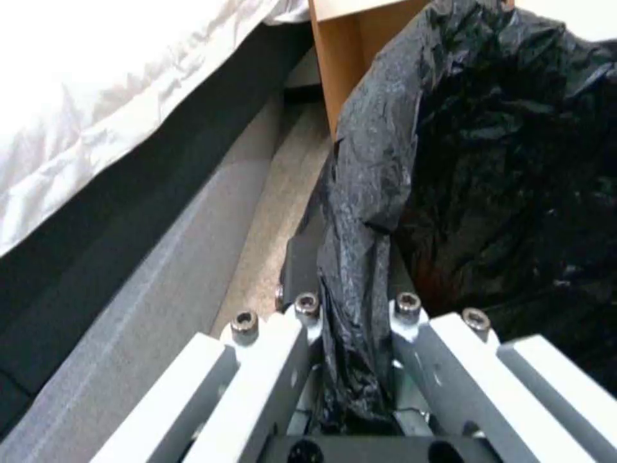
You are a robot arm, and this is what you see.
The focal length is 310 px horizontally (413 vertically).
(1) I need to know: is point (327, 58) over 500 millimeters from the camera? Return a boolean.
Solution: true
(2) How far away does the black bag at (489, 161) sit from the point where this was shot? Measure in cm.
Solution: approximately 17.9 centimeters
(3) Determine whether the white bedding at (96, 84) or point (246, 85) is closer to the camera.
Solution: the white bedding at (96, 84)
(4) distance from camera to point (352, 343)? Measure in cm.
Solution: approximately 9.0 centimeters
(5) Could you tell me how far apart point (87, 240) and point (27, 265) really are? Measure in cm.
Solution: approximately 6.3 centimeters
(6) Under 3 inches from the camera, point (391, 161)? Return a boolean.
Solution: false
